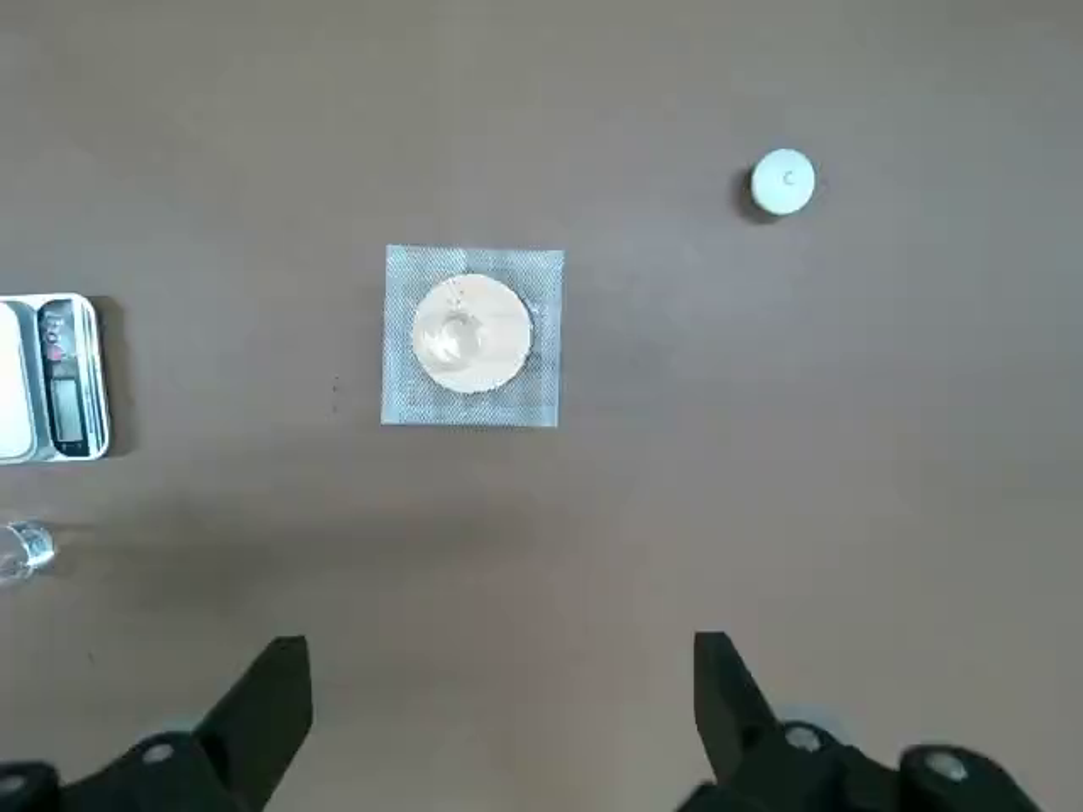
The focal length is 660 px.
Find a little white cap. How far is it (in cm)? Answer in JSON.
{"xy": [784, 176], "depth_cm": 53.8}
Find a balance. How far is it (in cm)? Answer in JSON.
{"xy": [54, 415], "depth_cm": 57.9}
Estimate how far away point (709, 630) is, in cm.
61.1
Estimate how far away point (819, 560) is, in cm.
60.4
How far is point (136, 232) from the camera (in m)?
0.585
